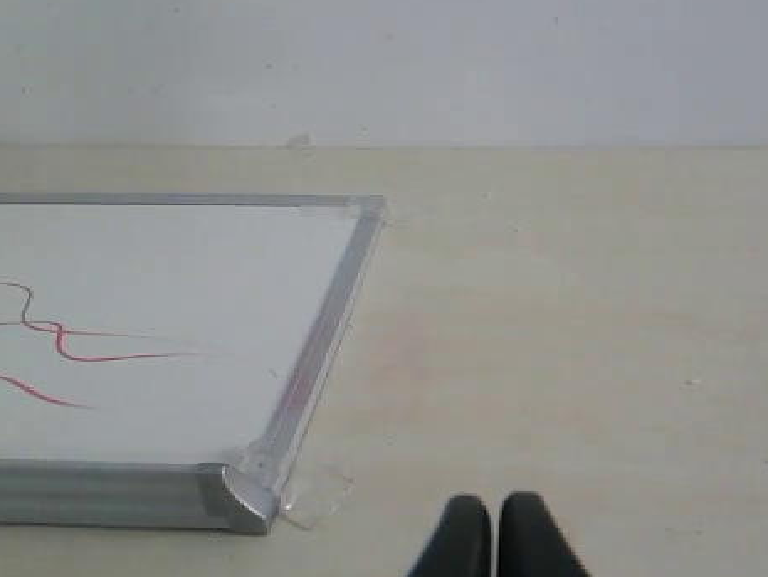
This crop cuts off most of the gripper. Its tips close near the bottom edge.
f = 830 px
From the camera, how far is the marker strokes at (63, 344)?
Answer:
17.0 in.
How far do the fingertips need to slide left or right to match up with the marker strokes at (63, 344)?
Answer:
Left 8.8 in.
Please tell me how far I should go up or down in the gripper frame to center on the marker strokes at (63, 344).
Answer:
Down 3.3 in.
